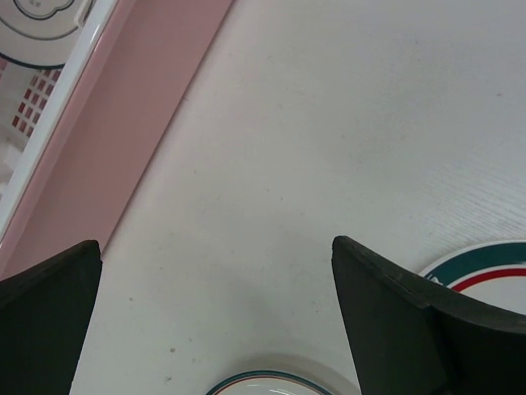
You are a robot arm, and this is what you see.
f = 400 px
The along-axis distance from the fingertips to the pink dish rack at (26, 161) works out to 12.5cm.
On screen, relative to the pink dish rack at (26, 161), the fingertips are lower.
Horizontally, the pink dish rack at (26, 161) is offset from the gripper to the left.
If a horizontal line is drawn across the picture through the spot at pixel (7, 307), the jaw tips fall above it.
